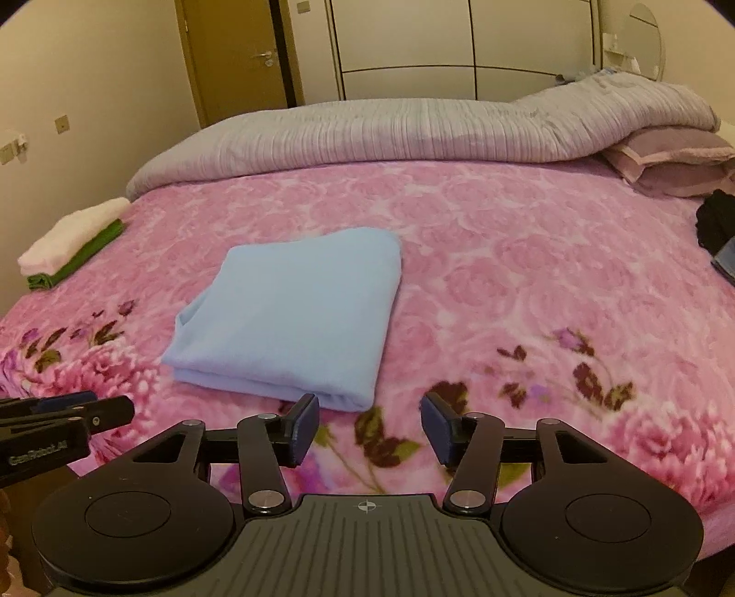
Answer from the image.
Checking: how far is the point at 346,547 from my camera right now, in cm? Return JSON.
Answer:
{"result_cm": 4.7}
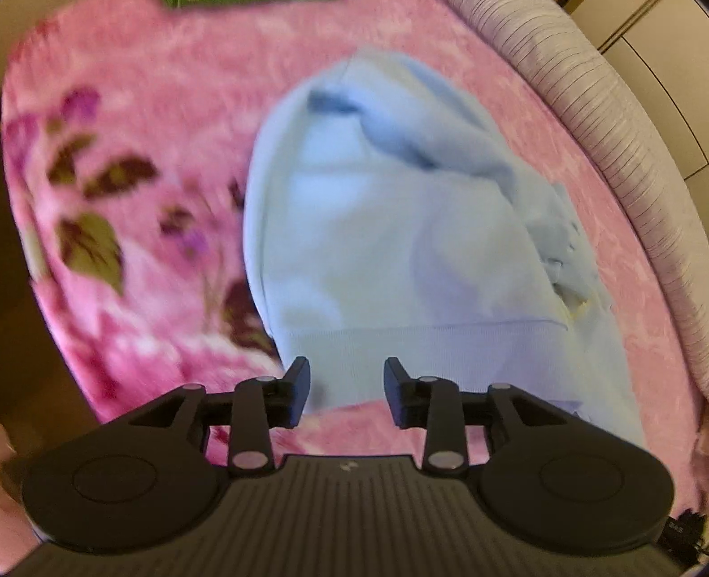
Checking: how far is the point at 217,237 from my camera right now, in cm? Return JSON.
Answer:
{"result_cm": 21.0}
